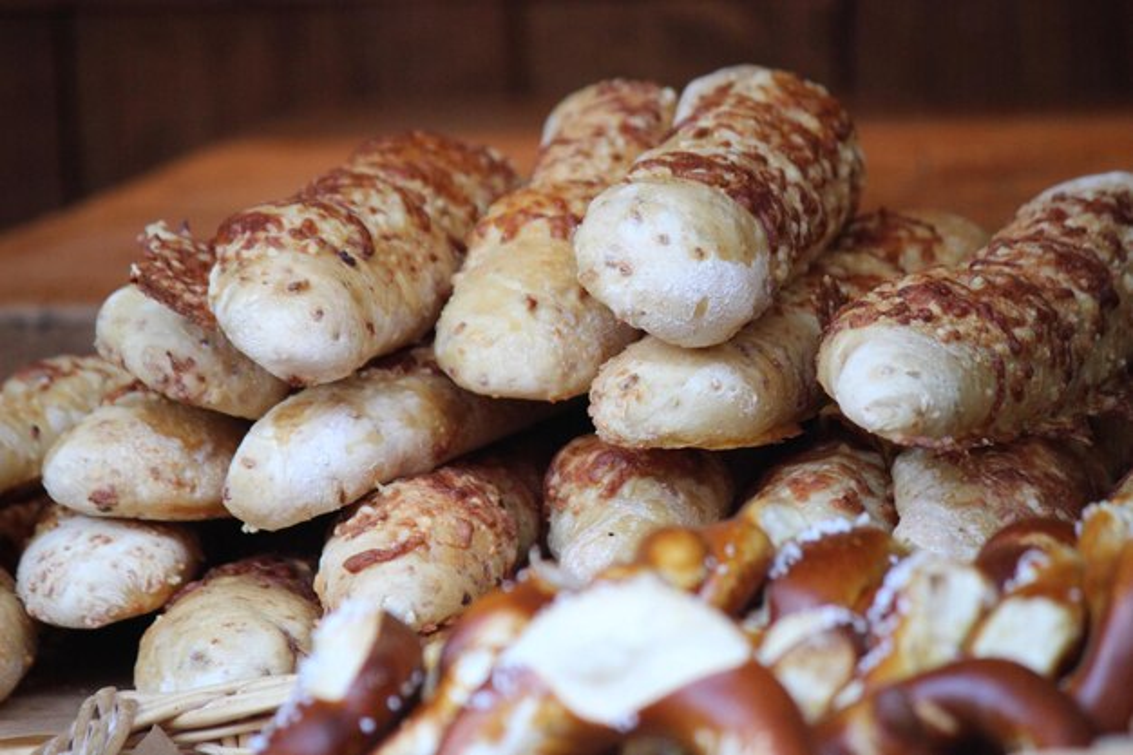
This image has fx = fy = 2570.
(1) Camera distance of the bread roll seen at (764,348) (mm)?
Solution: I'd say 975 mm.
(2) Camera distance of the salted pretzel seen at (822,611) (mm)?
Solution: I'd say 733 mm.
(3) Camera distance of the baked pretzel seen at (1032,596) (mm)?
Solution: I'd say 721 mm.
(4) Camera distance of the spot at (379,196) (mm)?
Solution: I'd say 1056 mm.
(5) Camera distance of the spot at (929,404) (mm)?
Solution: I'd say 869 mm.
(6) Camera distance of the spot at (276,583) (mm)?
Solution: I'd say 1016 mm.
